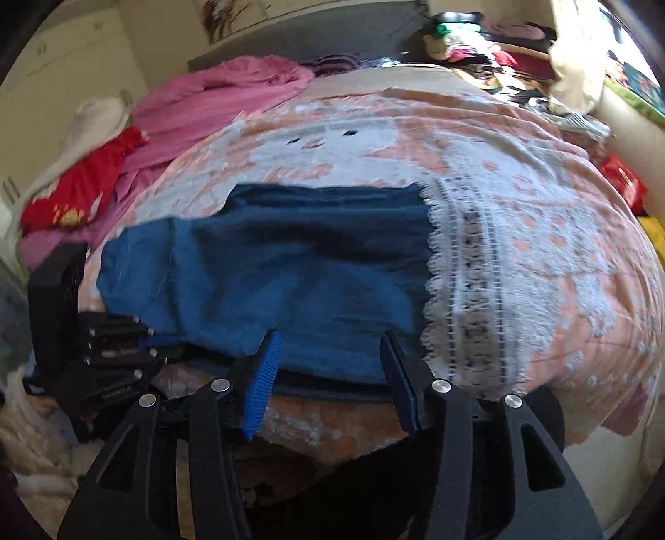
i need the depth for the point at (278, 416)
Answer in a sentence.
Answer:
I'd say 0.191 metres.
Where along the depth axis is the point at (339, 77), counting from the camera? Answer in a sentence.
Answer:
I'd say 1.193 metres.
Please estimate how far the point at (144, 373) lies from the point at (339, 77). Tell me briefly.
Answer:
Looks like 1.640 metres.
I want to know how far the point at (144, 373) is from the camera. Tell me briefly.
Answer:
0.140 metres, roughly.
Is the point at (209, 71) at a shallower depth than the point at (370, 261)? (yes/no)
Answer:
No
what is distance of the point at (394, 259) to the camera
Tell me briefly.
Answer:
0.192 metres.
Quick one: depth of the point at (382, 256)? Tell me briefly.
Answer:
About 0.196 metres from the camera.
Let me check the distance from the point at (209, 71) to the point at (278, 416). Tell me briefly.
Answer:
approx 1.099 metres
